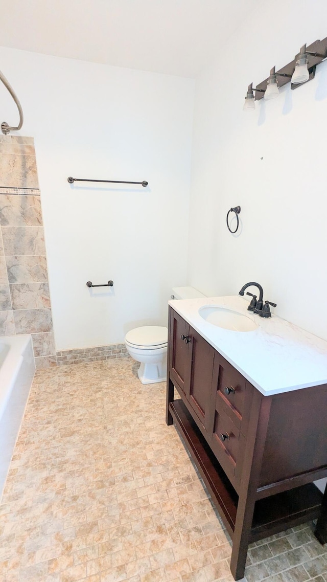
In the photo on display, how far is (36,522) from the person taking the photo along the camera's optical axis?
1272 millimetres

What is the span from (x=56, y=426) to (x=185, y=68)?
9.41 feet

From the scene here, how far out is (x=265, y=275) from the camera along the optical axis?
61.8 inches

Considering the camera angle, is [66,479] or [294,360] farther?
[66,479]

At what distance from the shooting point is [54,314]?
2473 millimetres

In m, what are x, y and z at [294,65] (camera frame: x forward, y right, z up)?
(1.21, 0.59, 1.01)

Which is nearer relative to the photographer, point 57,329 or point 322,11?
point 322,11

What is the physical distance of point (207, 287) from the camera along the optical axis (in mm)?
2311

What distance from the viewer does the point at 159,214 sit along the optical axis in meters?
2.55

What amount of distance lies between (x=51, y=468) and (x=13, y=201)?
6.26 feet

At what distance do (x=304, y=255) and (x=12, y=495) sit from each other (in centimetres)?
191

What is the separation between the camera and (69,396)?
2.16m

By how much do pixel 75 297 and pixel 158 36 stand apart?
6.66 feet

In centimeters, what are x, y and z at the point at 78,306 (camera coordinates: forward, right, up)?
(252, -80, -14)

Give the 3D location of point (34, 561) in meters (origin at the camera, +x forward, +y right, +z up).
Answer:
(1.13, -0.54, -1.13)

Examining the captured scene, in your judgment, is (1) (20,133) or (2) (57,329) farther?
(2) (57,329)

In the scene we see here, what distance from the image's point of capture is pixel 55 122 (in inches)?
82.5

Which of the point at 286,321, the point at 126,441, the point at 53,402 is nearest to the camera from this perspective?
the point at 286,321

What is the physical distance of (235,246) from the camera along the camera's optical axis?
1.86 meters

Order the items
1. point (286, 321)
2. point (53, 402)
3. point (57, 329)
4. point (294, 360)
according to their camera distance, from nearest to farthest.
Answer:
1. point (294, 360)
2. point (286, 321)
3. point (53, 402)
4. point (57, 329)

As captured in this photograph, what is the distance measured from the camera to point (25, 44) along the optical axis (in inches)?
73.3

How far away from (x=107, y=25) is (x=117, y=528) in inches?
110

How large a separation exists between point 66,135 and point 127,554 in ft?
8.64
